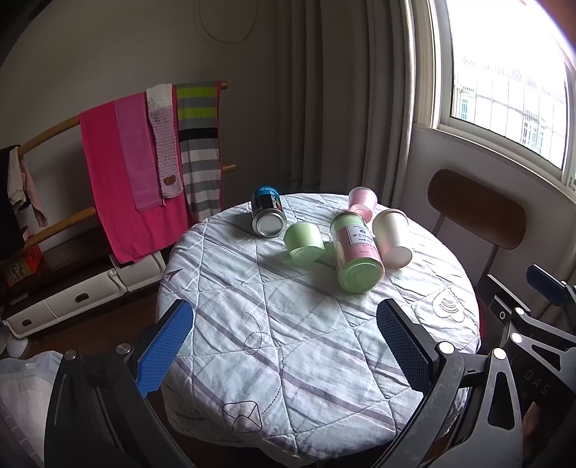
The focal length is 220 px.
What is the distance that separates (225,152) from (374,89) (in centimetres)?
98.0

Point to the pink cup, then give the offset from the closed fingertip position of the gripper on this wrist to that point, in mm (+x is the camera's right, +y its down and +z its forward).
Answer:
[362, 203], offset (163, -103, 302)

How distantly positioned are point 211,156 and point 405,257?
38.87 inches

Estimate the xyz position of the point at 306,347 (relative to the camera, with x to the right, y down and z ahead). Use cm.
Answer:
(2.7, 12.5, 23.0)

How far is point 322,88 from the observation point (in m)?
0.975

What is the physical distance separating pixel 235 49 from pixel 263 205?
1.320 metres

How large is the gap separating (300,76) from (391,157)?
0.700 meters

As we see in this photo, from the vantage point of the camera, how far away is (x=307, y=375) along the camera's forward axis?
200 mm

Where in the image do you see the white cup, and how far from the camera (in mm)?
(392, 238), 329 mm

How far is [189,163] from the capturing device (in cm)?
96.0

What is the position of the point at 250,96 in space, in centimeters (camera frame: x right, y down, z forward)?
(-21.5, -92.5, 123.6)

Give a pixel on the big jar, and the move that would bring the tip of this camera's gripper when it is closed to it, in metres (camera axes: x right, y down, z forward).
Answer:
(356,252), offset (0.098, -0.015, 0.151)

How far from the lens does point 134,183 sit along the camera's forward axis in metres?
0.839

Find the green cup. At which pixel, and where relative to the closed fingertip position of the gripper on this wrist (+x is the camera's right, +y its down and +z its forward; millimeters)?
(303, 243), offset (31, -25, 200)

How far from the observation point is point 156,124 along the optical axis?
79.0 cm

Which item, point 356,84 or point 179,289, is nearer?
point 179,289

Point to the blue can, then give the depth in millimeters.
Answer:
(268,216), 395 millimeters

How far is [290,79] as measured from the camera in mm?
1124

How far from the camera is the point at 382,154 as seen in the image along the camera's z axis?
84.4cm

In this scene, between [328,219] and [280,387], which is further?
[328,219]

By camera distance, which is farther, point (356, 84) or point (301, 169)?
point (301, 169)

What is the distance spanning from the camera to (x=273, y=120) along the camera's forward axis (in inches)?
54.79
